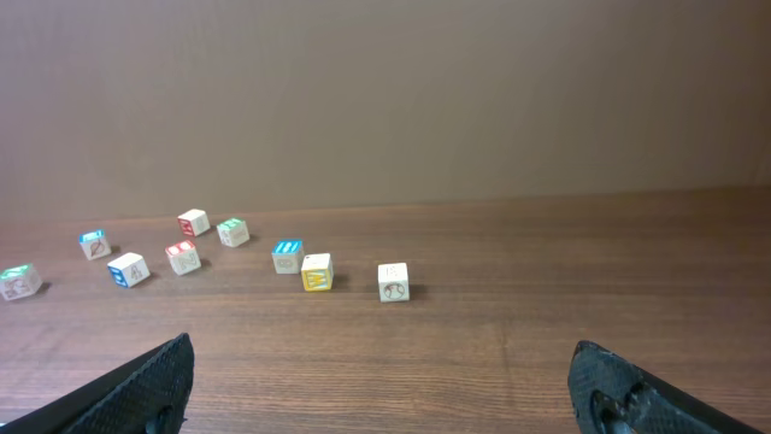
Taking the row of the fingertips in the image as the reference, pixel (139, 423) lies below it.
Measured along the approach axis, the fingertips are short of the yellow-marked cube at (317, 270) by 295 millimeters.
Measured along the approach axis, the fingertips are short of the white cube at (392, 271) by 276 millimeters.
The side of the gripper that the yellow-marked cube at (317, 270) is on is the left.
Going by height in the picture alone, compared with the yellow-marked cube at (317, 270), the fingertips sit lower.
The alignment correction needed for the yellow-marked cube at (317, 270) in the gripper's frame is 73 millimeters left and 163 millimeters down.
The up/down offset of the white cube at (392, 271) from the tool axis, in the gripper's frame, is 152 millimeters down.
